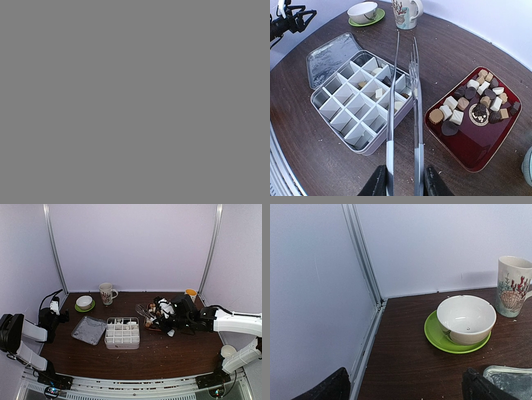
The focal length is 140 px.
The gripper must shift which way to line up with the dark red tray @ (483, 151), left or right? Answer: right
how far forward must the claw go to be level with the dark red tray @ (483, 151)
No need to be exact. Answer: 12 centimetres
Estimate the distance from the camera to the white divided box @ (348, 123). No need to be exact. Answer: 29 centimetres
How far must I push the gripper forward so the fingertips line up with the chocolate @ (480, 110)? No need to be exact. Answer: 18 centimetres
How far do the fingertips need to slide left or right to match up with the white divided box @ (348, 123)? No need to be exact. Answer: left 12 centimetres
